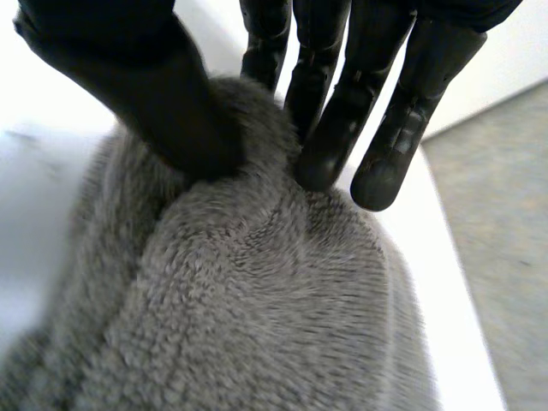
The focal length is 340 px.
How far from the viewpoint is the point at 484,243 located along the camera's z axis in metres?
0.599

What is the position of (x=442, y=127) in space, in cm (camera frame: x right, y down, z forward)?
(35.9, -15.8, 70.2)

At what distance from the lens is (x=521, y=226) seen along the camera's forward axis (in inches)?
22.29

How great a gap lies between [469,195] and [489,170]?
5.6 cm

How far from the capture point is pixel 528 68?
608 mm

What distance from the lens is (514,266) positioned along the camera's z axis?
22.09 inches

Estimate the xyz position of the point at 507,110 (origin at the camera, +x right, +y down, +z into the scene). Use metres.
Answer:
(0.438, -0.172, 0.619)

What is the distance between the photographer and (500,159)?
24.02 inches

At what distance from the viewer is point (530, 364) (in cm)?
50.6

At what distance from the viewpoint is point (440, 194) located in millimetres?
675

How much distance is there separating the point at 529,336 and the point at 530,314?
0.108ft

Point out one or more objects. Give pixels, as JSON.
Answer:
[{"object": "towel", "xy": [258, 309]}]

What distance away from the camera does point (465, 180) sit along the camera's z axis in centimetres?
64.5

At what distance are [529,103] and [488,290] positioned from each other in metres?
0.342
